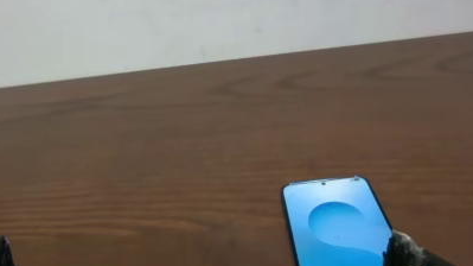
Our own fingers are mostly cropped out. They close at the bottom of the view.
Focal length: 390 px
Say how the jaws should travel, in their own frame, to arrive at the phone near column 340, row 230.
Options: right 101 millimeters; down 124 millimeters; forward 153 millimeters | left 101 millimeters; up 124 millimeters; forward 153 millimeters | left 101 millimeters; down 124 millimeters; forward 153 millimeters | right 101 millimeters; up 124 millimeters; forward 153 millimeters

right 101 millimeters; down 124 millimeters; forward 153 millimeters

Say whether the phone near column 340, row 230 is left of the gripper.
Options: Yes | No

No

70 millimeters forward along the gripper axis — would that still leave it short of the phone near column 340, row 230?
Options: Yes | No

Yes

